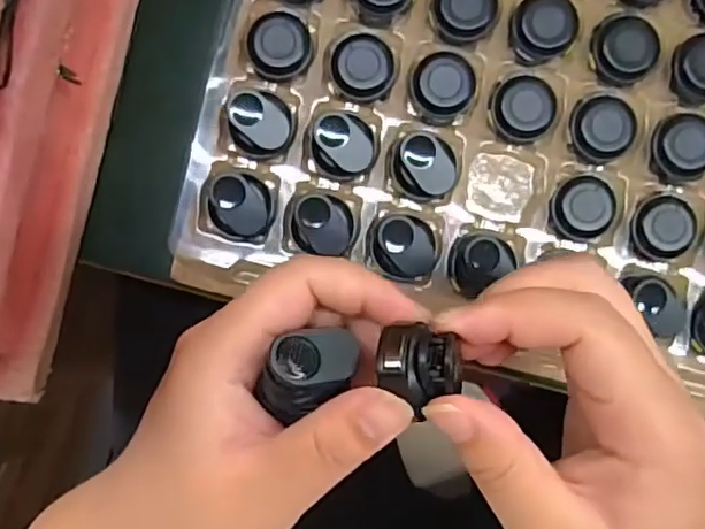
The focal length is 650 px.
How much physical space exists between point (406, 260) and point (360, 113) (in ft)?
0.228

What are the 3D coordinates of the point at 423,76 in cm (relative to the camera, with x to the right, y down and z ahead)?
(3.2, -8.3, 28.8)

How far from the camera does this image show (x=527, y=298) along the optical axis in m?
0.183

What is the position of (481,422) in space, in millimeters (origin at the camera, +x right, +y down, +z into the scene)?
(37, 45, 184)

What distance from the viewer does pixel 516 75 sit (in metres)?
0.289

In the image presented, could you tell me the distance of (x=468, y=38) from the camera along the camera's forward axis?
0.291m

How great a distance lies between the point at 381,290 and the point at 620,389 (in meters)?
0.074

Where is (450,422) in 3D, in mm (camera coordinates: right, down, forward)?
(28, 45, 184)

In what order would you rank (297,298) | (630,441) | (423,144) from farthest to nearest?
1. (423,144)
2. (297,298)
3. (630,441)

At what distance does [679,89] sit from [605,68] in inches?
1.39

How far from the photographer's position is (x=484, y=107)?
0.954ft

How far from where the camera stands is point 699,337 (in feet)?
0.961

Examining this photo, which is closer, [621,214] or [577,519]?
[577,519]

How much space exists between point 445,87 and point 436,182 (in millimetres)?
43

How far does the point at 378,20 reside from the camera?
0.957 ft

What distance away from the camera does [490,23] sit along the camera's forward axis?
0.290 m

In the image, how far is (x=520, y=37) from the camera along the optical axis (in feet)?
0.951

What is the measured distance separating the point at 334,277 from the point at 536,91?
14.4 centimetres

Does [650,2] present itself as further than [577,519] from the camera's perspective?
Yes

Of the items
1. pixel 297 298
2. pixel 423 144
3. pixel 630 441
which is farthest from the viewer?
pixel 423 144

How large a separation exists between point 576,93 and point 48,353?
0.264 m

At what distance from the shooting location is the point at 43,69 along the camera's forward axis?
0.211 m

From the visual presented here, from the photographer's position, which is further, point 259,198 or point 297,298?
point 259,198
